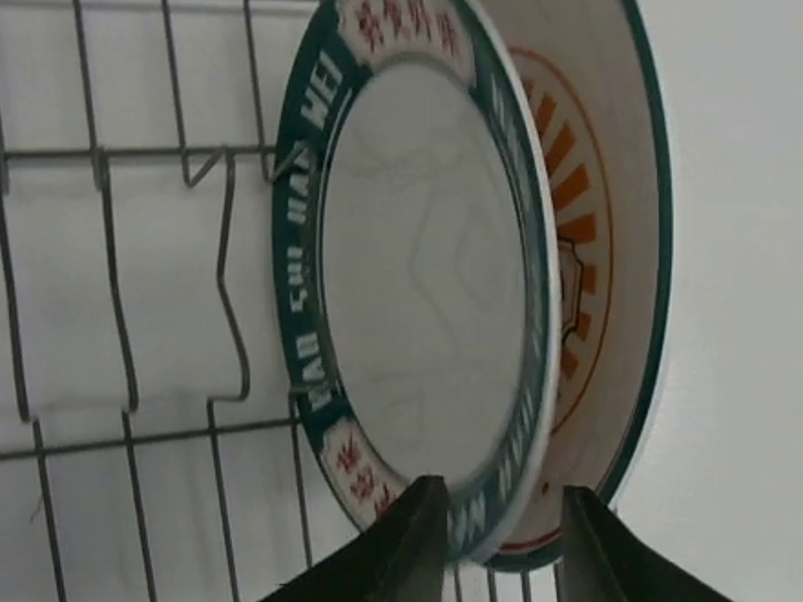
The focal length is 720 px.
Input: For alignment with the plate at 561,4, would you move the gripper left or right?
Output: right
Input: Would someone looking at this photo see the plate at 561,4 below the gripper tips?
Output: no
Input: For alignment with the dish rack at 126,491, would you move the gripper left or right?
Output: left
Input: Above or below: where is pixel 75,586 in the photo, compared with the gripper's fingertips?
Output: below
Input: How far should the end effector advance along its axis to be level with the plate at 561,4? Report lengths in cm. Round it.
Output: 9 centimetres
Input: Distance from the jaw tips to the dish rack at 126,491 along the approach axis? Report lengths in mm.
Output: 81 millimetres
